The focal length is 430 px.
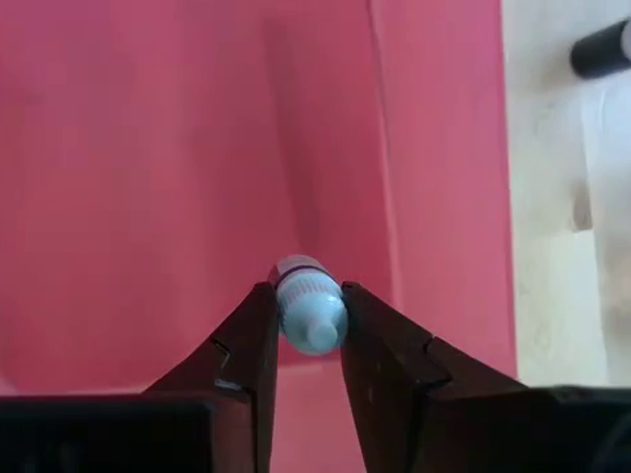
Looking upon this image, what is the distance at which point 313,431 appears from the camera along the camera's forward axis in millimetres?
188

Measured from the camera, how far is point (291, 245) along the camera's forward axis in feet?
0.581

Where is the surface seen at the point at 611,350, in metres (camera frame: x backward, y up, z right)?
(-0.214, -0.054, 0.140)

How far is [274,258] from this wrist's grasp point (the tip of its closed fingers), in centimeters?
7.0

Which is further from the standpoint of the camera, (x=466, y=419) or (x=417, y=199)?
(x=417, y=199)

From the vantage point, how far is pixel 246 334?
75 millimetres

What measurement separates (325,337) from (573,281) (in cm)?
16.3

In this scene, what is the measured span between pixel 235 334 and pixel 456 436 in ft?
0.129

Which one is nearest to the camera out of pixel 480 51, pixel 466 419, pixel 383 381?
pixel 466 419

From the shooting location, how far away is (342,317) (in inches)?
3.68

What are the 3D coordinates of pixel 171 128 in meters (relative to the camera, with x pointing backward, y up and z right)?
(-0.163, 0.043, -0.057)

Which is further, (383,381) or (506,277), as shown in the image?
(506,277)

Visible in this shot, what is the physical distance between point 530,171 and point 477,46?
2.30 inches

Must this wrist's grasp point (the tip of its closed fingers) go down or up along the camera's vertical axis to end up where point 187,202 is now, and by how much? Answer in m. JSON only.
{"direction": "up", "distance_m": 0.032}

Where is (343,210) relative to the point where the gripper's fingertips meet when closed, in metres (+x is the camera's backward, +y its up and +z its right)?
(-0.070, 0.029, 0.011)

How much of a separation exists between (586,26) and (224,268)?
0.186 metres

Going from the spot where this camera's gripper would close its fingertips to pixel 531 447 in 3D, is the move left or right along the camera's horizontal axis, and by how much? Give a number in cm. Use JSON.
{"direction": "right", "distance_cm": 1.9}

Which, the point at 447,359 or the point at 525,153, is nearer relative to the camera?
the point at 447,359

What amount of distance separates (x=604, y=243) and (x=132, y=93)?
216 millimetres

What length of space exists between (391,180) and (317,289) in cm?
9.9

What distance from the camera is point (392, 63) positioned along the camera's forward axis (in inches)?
6.99

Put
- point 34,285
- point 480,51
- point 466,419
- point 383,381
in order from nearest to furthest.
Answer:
point 466,419 → point 383,381 → point 34,285 → point 480,51

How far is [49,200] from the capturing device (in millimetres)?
157

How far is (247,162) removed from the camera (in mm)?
170

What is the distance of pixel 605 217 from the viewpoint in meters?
0.205

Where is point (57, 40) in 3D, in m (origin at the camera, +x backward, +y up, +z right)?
(-0.152, 0.074, -0.097)

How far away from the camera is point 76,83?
15.5 cm
